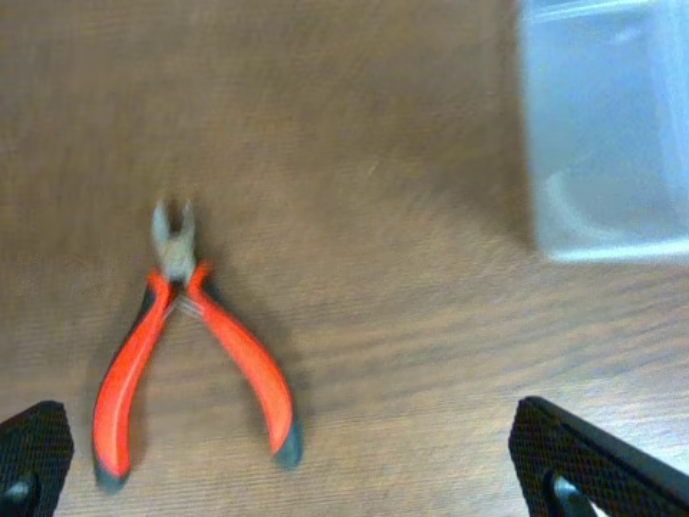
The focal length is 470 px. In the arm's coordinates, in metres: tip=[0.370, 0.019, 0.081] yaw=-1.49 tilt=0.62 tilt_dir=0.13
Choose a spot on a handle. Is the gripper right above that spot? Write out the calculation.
Handle: at (128, 365)
Spot straight below the gripper: (300, 382)
Error right in the image ≈ -0.063 m
Error up in the image ≈ 0.007 m
Image right, in the arm's axes = (cos(yaw), sin(yaw)) = (cos(-1.49), sin(-1.49)) = (0.081, -0.997)
Image up, in the arm's axes = (-sin(yaw), cos(yaw)) = (0.997, 0.081)
Move = error right × image right + error up × image up = -0.063 × (0.081, -0.997) + 0.007 × (0.997, 0.081) = (0.002, 0.063) m
New position = tip + move = (0.370, 0.019) + (0.002, 0.063) = (0.372, 0.082) m
Length of the move = √(0.002² + 0.063²) = 0.063 m
Lined up (within 0.02 m)? 0.063 ≥ 0.02, so no
